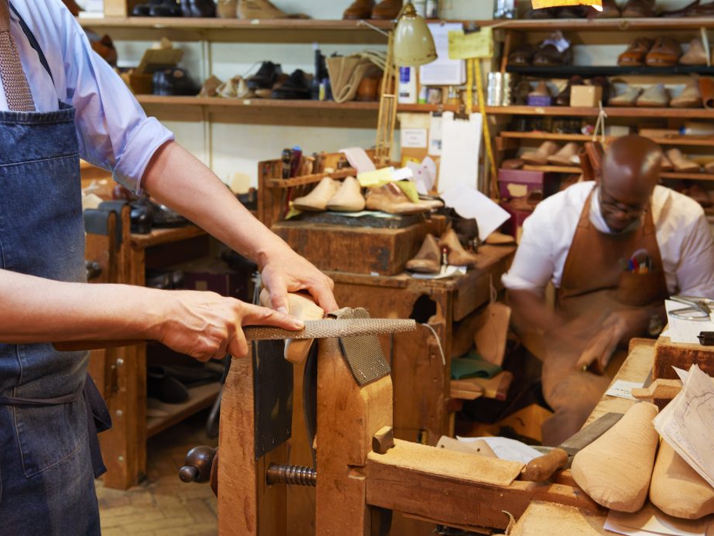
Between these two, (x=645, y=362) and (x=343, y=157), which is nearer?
(x=645, y=362)

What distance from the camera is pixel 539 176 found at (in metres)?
4.78

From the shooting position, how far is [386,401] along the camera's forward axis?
1.49 meters

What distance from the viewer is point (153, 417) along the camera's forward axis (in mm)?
4102

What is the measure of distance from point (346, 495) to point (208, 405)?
321cm

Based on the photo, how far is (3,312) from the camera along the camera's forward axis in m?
1.16

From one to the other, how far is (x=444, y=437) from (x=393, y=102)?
3158 millimetres

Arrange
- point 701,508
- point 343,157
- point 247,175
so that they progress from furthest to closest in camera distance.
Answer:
1. point 247,175
2. point 343,157
3. point 701,508

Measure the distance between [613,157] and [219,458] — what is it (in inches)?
98.1

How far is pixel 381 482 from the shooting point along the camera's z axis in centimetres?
139

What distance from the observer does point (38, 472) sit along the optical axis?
1.48 meters

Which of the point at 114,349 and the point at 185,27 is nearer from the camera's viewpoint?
the point at 114,349

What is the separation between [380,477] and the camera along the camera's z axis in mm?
1391

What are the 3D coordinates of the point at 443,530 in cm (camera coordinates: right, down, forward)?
(17, 50, 157)

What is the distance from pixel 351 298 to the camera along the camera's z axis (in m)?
3.35

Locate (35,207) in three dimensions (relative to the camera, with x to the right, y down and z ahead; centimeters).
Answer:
(-57, -11, 145)

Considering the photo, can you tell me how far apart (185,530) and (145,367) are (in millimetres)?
797

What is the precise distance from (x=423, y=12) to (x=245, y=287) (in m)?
1.93

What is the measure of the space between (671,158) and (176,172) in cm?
359

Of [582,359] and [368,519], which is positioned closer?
[368,519]

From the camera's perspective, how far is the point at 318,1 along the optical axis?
5.76 meters

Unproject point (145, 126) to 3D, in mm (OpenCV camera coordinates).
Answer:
(-436, -291, 1693)

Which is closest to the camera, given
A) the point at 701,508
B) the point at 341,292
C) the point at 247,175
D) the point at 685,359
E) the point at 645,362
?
the point at 701,508
